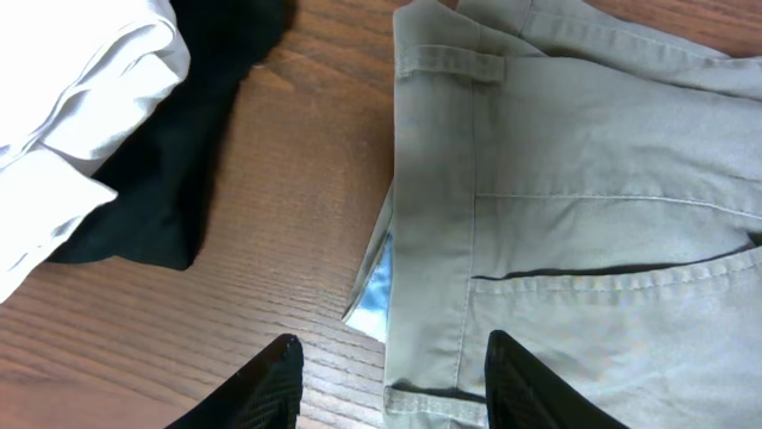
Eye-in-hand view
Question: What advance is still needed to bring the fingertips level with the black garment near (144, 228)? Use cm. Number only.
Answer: 8.4

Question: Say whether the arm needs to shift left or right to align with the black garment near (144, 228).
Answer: left

